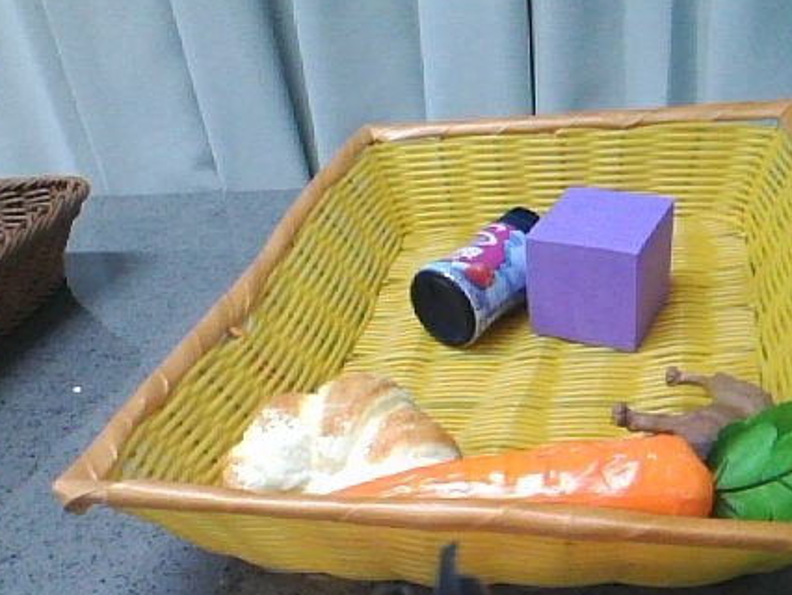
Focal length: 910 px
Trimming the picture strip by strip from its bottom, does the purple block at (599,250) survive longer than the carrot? yes
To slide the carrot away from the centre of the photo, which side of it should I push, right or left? left
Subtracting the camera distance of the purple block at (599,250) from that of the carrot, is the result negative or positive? negative
